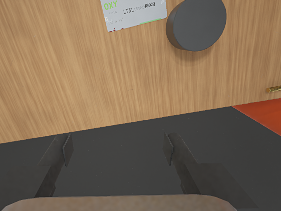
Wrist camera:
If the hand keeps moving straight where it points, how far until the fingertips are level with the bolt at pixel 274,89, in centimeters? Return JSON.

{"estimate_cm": 12.3}

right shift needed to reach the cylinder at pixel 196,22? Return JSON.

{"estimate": true}

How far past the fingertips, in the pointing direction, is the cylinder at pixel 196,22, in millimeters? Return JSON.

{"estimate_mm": 100}

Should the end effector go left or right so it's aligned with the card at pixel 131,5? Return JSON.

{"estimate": "right"}

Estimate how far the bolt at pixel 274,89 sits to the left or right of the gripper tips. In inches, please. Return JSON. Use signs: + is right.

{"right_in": 9.8}

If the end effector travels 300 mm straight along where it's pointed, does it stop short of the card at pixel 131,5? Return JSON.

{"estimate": false}

